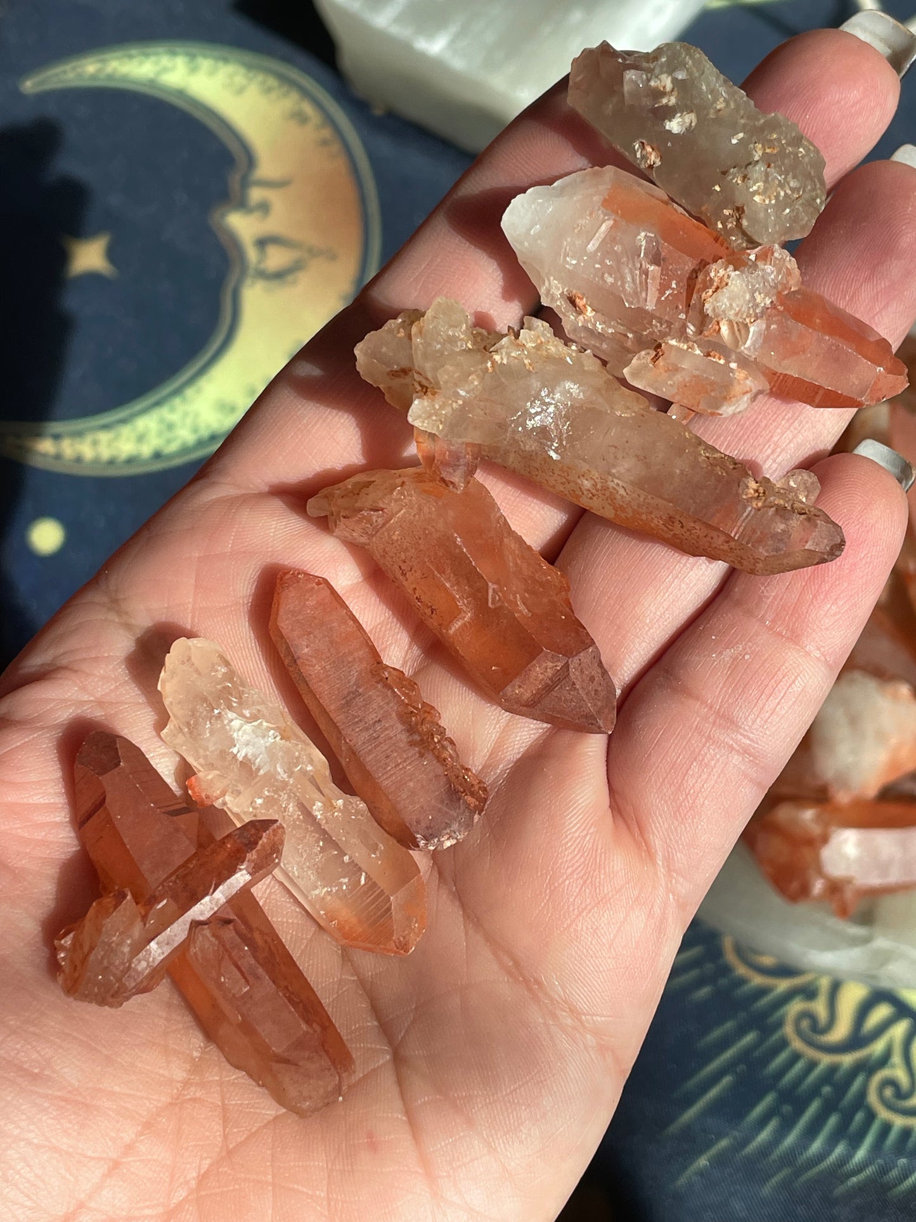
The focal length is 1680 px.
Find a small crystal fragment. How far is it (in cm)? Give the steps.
Pixel: (599, 442)
Edge pixels: (375, 333), (833, 556)
Size in pixels = sqrt((833 - 375)**2 + (556 - 333)**2) = 509 px
Physical size ~ 5.6 cm
Distance = focal length * physical size / size in pixels = 1680 * 5.6 / 509 = 18.5 cm
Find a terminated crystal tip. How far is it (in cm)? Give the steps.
Pixel: (213, 947)
Edge pixels: (77, 756), (322, 1105)
Size in pixels = sqrt((322 - 77)**2 + (1105 - 756)**2) = 426 px
Physical size ~ 4.3 cm
Distance = focal length * physical size / size in pixels = 1680 * 4.3 / 426 = 17.0 cm
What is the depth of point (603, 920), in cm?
17.8
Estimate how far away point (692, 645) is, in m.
0.188
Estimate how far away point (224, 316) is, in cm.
26.2
